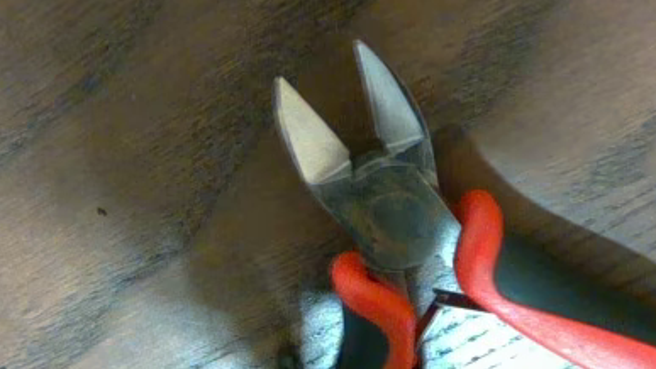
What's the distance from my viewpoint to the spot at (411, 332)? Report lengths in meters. 0.086 m from the camera.
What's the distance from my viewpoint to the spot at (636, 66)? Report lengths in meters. 0.071 m from the camera.
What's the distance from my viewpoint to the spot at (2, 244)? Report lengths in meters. 0.085 m from the camera.
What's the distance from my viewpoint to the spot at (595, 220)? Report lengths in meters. 0.080 m from the camera.
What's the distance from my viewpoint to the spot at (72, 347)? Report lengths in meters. 0.092 m from the camera.
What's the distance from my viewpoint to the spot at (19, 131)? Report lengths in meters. 0.078 m from the camera.
